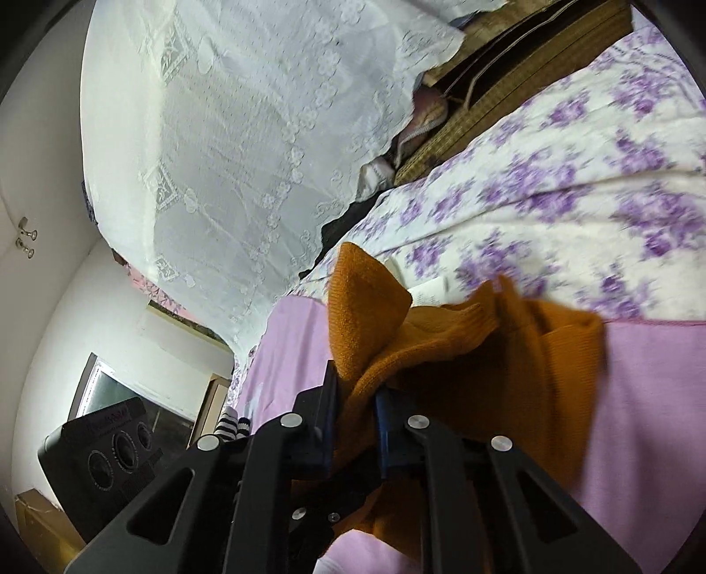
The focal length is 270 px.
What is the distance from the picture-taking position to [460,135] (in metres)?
0.35

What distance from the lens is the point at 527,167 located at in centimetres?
16.9

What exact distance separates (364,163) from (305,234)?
0.29m

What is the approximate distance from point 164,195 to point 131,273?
4.194 feet

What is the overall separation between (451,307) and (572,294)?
0.12 meters

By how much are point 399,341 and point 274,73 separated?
48.9cm

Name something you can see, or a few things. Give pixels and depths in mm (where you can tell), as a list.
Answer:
- window (110, 387)
- sweater (507, 380): 133 mm

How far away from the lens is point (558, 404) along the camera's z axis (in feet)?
0.33

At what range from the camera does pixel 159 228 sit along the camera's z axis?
2.525 feet

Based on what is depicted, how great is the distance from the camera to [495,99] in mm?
280

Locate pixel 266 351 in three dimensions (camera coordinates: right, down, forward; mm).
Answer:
(-281, 160, 821)

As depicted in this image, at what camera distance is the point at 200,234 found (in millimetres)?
768

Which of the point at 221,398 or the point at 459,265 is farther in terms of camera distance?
the point at 221,398

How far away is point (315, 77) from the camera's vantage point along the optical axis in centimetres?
32.8

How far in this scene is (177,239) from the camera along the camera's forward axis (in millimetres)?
804

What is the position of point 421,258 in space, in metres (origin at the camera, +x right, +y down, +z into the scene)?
(0.072, -0.047, 0.290)

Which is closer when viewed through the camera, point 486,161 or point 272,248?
point 486,161

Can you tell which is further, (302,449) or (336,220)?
(336,220)
